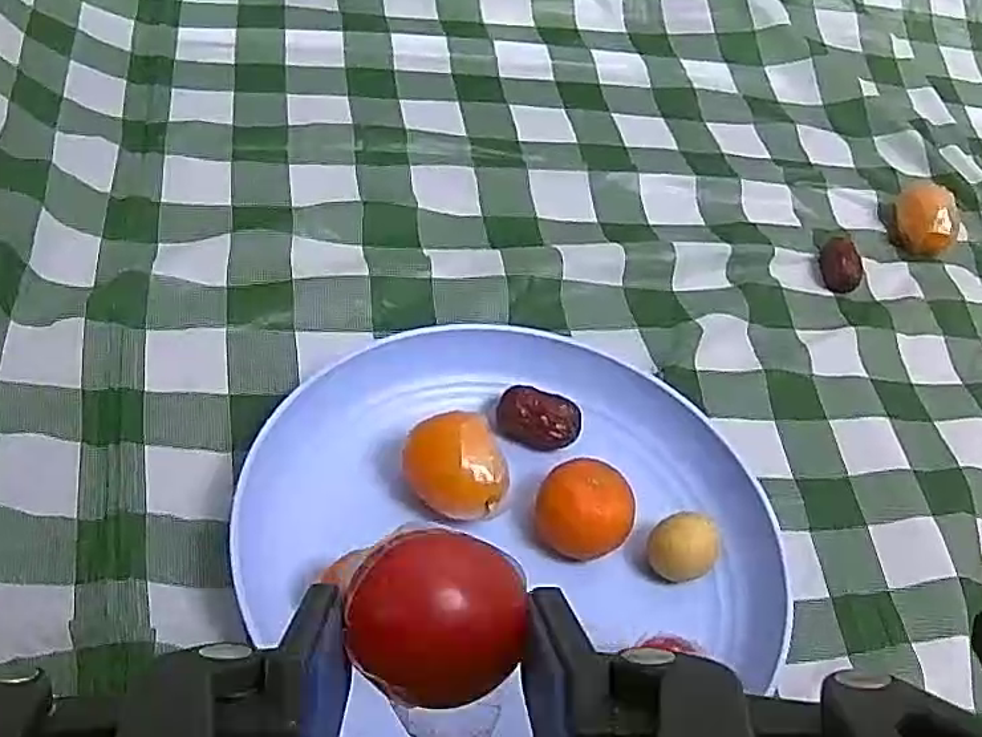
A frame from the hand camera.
Gust hitting the blue plate @ (319, 493) on its outward-facing side: would it move right or left in the photo?
[A] right
[B] left
A
Would a camera move just long enough to touch the orange fruit @ (584, 505) be too short to touch the red tomato @ (437, 612)?
[A] no
[B] yes
A
